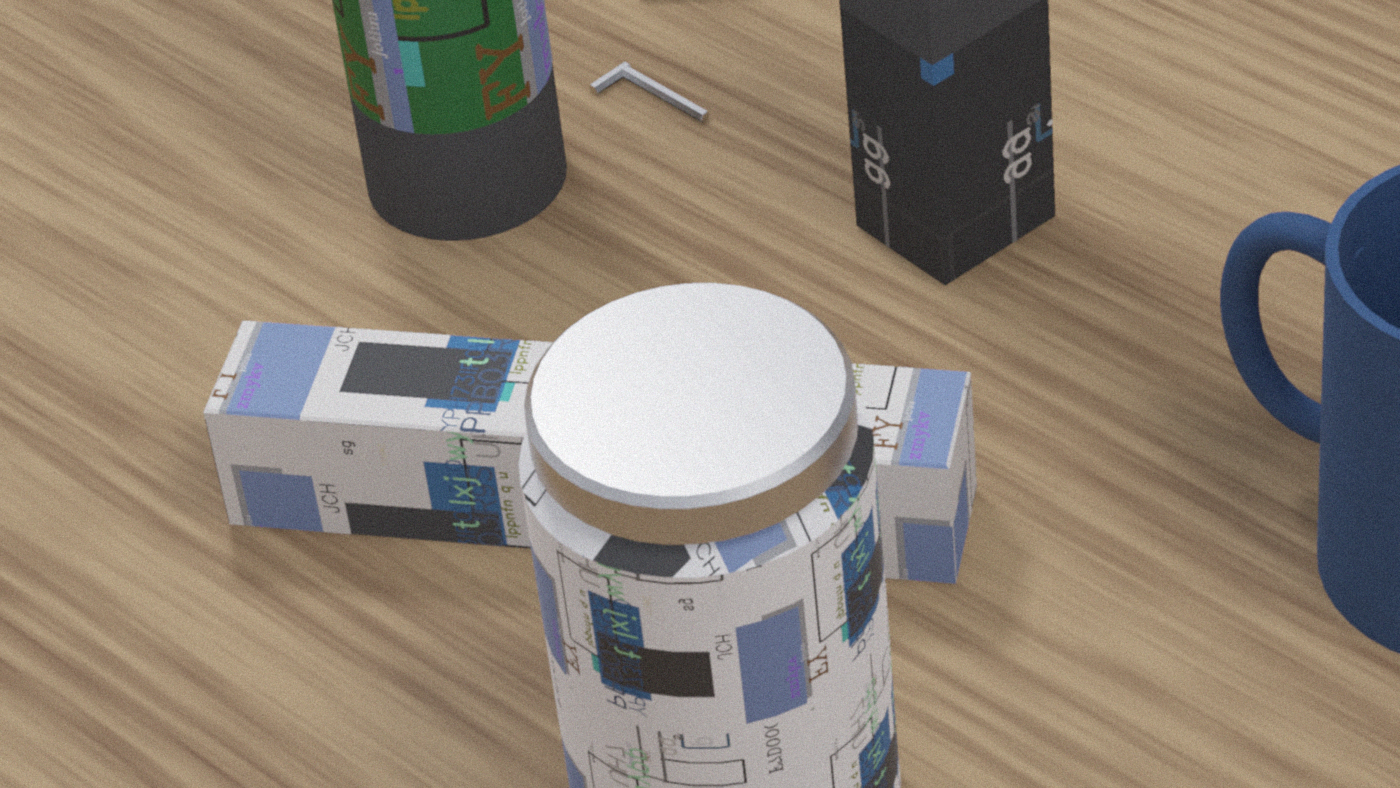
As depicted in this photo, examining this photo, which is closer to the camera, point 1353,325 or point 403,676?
point 1353,325

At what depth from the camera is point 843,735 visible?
35.75 inches

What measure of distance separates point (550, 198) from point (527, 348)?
120 millimetres

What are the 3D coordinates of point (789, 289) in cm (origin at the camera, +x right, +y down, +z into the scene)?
(2.6, -3.0, 111.2)

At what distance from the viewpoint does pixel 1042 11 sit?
1074mm

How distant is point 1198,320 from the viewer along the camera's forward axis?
1.09 metres

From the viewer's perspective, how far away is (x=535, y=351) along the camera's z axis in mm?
1037

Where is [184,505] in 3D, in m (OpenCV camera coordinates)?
(-0.141, 0.031, 1.067)

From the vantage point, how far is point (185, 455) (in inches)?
42.60

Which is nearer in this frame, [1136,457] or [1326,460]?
[1326,460]

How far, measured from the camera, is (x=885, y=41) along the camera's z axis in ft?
3.50

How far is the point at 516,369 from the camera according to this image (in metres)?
1.03

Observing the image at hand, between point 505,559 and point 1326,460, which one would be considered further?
point 505,559

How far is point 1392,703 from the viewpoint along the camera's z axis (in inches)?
38.38

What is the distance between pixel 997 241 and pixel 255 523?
22.7 centimetres

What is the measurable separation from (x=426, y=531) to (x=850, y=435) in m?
0.21

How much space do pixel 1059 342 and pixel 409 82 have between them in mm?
197
